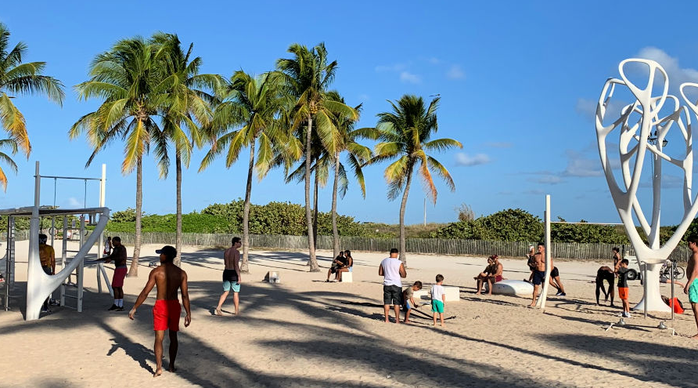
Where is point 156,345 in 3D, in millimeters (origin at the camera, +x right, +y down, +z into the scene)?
(-2303, 1810, 7609)

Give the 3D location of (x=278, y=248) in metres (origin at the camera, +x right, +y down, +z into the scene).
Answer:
(-5.52, 4.20, 49.67)

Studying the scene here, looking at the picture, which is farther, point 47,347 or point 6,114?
point 6,114

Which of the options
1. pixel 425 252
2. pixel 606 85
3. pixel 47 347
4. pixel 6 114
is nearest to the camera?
pixel 47 347

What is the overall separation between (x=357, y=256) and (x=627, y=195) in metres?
27.4

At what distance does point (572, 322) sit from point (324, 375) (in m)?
6.87

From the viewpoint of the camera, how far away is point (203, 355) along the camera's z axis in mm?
8936

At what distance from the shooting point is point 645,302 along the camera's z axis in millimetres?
13323

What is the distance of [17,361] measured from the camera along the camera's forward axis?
27.0ft

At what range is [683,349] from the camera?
32.3ft

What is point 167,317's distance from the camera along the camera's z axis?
7.46 meters

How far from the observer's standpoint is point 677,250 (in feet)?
113

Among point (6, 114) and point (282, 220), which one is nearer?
point (6, 114)

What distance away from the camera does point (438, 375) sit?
7.88m

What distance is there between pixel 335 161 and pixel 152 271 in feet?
70.8

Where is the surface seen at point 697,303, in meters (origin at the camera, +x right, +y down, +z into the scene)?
(5.56, 1.75, 10.36)

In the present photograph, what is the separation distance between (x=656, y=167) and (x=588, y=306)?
366cm

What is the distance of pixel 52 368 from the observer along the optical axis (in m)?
7.91

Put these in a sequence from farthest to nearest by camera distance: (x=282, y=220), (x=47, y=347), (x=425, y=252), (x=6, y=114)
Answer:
1. (x=282, y=220)
2. (x=425, y=252)
3. (x=6, y=114)
4. (x=47, y=347)

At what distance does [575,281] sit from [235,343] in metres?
17.5

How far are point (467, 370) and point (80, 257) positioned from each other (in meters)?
7.76

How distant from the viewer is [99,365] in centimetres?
815

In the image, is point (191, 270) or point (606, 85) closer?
point (606, 85)
